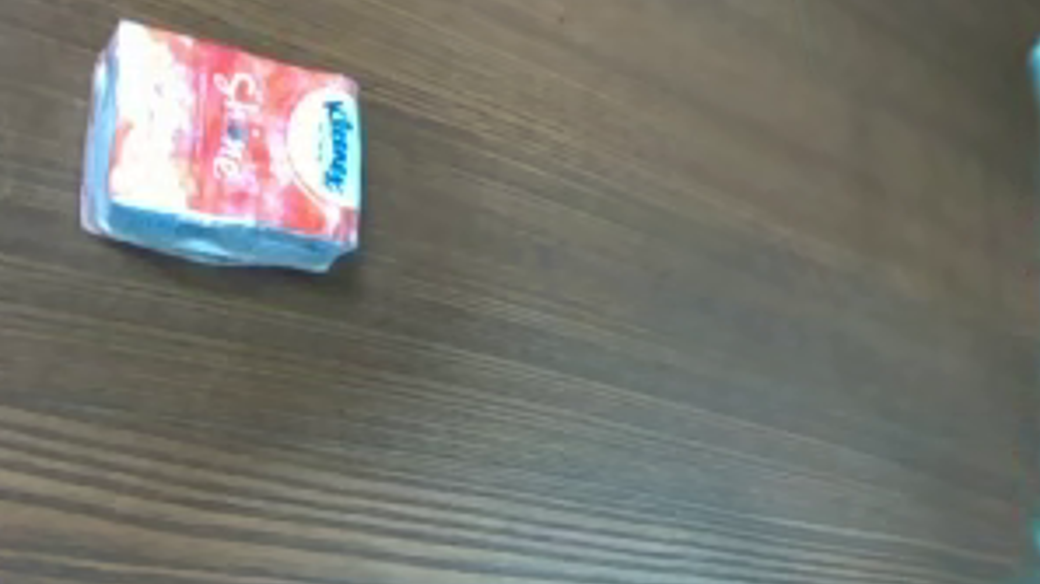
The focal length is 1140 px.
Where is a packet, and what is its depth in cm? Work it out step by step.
Location: (225, 131)
Opposite edges: (93, 123), (358, 189)
Size in the image = √((358 − 93)² + (189 − 123)²) = 273 px
Real size ≈ 7.2 cm
Distance from the camera = focal length × real size ÷ size in the image = 1140 × 7.2 ÷ 273 = 30.1 cm
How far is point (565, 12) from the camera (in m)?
0.451
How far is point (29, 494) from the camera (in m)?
0.274
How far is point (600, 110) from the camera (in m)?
0.446
